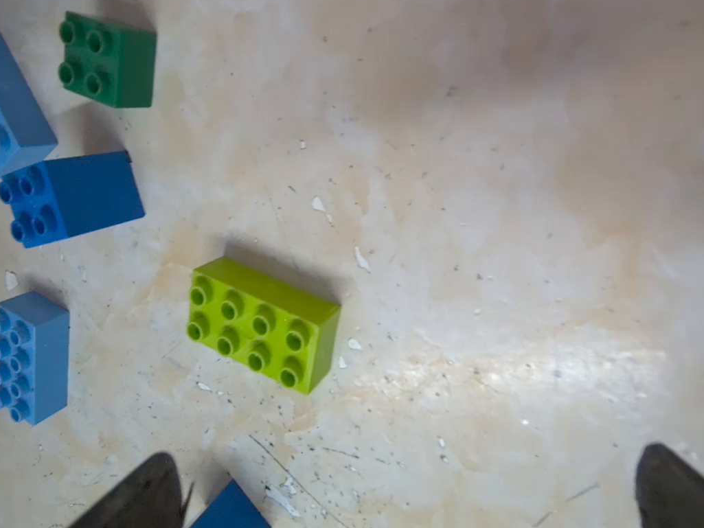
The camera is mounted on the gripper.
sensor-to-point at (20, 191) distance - 21.9 cm
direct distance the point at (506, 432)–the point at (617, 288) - 7.1 cm
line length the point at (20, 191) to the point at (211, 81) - 9.5 cm
